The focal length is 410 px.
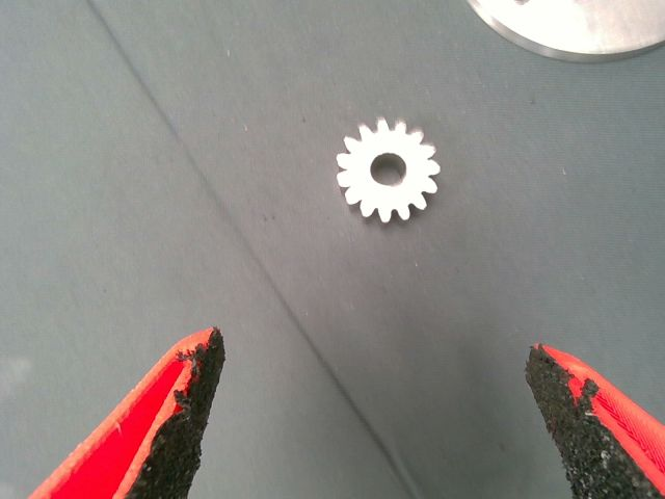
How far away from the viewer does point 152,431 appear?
0.064 m

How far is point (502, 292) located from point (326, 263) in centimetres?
8.2

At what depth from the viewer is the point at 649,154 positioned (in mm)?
184

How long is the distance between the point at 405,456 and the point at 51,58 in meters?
0.256

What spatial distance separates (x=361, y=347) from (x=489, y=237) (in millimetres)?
78

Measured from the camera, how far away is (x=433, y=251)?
7.33 inches

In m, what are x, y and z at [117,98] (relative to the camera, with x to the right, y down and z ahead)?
(-0.108, -0.076, 0.195)

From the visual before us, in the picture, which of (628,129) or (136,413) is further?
(628,129)

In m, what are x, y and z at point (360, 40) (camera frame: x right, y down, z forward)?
(0.010, -0.102, 0.191)

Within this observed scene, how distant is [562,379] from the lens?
3.20 inches

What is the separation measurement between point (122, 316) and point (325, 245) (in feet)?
0.335

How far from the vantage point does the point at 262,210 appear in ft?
0.621

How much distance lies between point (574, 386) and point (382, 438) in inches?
4.85

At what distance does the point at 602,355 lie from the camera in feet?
0.598

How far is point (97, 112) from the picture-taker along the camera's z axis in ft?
0.640

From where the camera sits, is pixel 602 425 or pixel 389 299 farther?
pixel 389 299

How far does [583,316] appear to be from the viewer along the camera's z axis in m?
0.183

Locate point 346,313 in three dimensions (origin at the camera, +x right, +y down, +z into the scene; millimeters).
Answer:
(3, 27, 186)

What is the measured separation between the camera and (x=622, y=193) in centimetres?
18.4

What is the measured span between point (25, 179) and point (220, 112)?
102mm

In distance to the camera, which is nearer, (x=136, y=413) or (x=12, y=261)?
(x=136, y=413)
